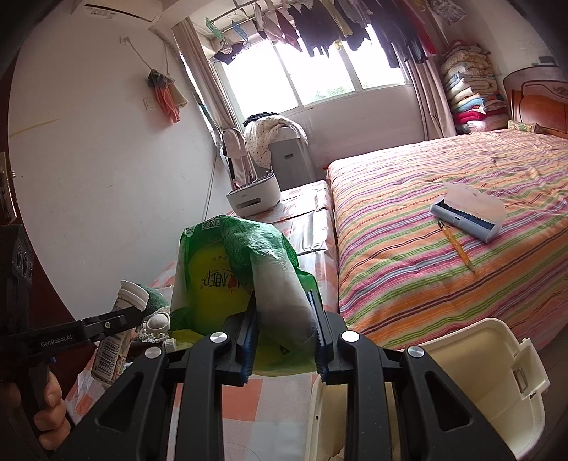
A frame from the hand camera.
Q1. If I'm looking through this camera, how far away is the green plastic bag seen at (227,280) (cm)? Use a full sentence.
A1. Along the camera's viewing axis, the green plastic bag seen at (227,280) is 13.9 cm out.

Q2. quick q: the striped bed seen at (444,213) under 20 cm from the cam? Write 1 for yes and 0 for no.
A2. 0

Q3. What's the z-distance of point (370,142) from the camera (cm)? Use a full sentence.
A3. In this image, the depth of point (370,142) is roughly 234.0 cm.

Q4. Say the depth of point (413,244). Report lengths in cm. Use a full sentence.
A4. The depth of point (413,244) is 31.6 cm.

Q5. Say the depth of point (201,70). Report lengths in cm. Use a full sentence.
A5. The range from the camera to point (201,70) is 133.6 cm.

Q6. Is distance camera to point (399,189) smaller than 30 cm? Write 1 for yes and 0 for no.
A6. 0

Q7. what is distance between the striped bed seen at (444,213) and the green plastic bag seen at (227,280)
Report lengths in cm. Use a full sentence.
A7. A string stretched from the striped bed seen at (444,213) to the green plastic bag seen at (227,280) would measure 38.2 cm.

